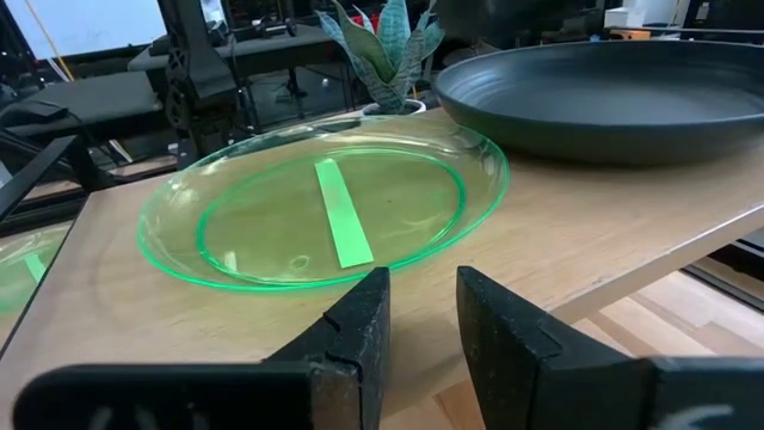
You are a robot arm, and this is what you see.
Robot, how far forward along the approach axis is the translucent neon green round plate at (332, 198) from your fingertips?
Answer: Roughly 90 millimetres ahead of the tips.
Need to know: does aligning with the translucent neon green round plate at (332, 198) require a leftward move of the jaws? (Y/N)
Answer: Y
